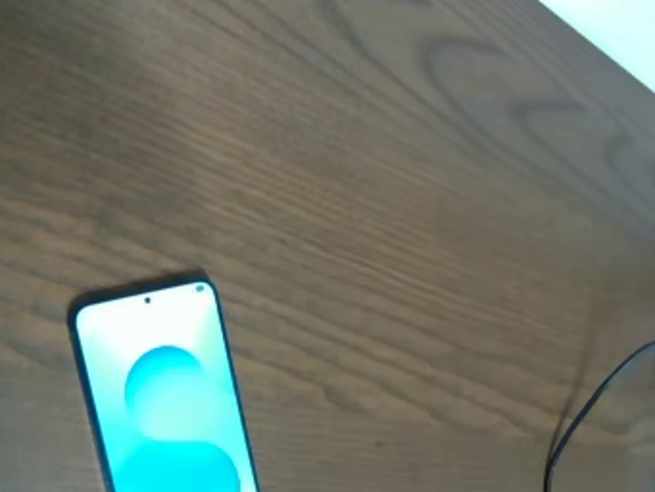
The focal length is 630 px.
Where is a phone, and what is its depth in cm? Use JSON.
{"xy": [150, 339], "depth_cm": 29.3}
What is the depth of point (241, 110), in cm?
33.7
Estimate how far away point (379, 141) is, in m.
0.394
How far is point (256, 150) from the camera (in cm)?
34.2
